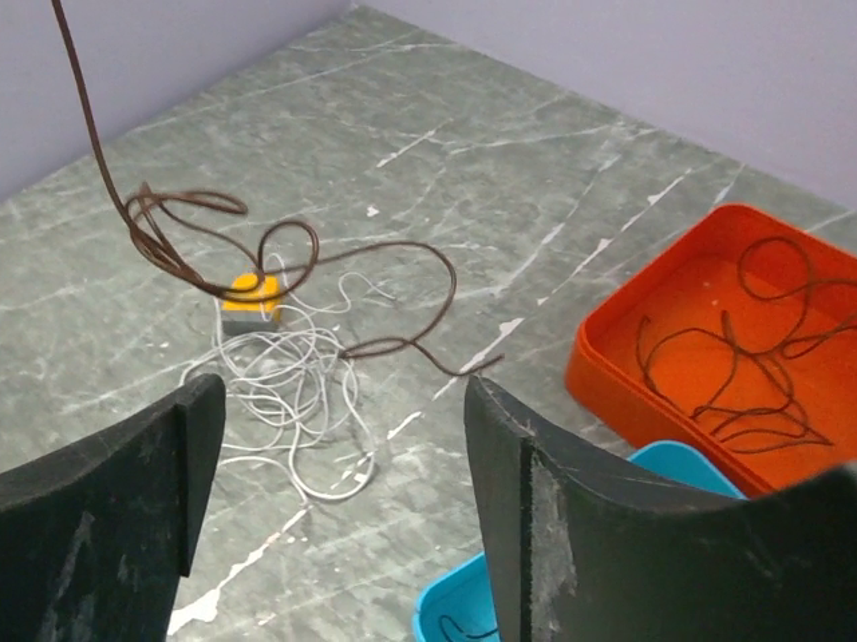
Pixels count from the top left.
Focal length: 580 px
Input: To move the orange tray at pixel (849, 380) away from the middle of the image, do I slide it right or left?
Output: right
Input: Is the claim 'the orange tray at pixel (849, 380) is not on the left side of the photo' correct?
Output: yes
